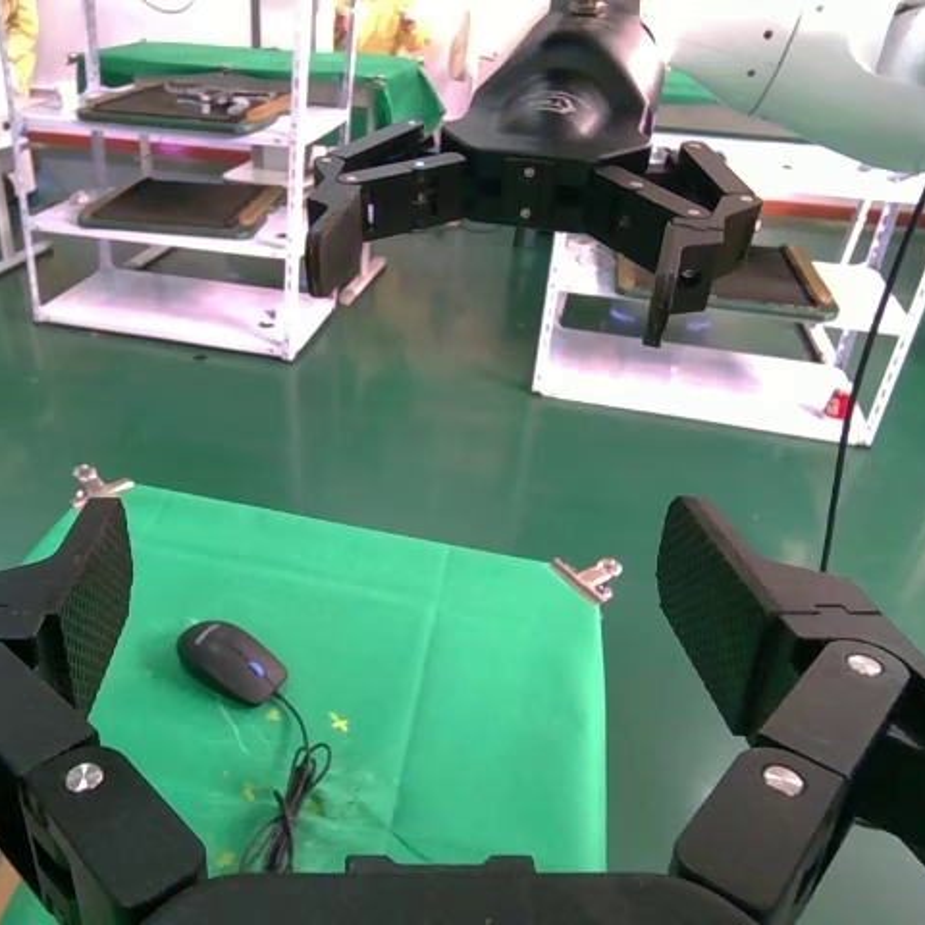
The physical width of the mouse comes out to 5.6 centimeters.
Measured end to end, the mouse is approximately 9.9 centimeters.
